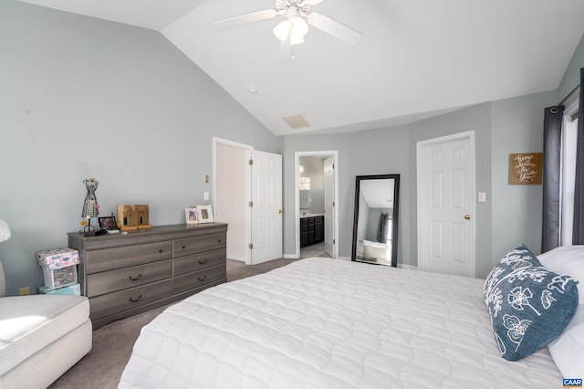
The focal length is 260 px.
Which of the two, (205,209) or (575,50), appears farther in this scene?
(205,209)

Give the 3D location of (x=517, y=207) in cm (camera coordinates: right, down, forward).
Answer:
(264, 15, 303)

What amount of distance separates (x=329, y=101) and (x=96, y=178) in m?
3.11

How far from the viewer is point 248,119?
455 cm

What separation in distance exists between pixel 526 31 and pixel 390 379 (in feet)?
10.7

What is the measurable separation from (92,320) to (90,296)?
21 centimetres

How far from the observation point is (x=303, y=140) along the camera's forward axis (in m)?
4.96

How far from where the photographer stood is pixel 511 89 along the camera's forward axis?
297cm

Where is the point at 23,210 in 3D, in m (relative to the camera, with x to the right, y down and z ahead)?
(-2.36, 0.14, 2.27)

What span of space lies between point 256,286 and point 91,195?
200cm

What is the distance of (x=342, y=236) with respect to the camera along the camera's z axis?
475 centimetres

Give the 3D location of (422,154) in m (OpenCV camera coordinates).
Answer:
(2.02, -0.61, 3.99)

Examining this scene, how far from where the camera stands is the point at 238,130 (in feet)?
14.3

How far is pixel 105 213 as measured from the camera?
2.77 meters

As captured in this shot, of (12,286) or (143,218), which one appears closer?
(12,286)

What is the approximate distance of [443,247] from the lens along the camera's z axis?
378 cm

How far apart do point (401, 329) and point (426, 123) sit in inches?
142

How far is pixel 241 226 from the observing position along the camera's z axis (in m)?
4.78

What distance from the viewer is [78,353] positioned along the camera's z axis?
1.78 metres

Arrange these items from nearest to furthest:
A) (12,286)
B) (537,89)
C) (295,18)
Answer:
(295,18) → (12,286) → (537,89)

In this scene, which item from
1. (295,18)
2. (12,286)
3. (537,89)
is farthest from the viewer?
(537,89)

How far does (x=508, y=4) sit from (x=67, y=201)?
441cm

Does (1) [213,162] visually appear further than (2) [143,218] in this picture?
Yes
